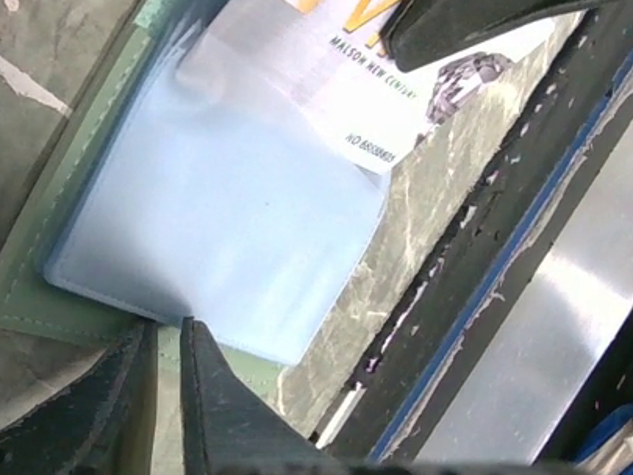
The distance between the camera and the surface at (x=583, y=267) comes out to forty-eight centimetres.
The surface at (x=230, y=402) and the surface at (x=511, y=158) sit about twenty-two centimetres from each other.
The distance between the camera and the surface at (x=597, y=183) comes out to forty centimetres.
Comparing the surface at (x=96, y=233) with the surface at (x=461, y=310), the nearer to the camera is the surface at (x=96, y=233).
